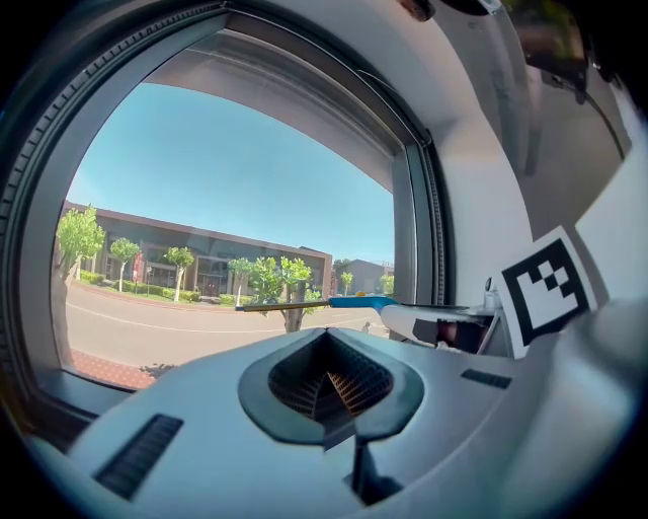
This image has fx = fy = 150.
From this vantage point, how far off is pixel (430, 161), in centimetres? 45.2 cm.
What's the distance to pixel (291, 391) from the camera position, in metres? 0.067 m.
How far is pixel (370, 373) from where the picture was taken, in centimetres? 6.5 cm.
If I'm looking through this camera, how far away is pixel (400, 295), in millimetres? 530 mm.
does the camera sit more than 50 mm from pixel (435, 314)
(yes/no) Yes.
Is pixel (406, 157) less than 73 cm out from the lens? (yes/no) Yes.
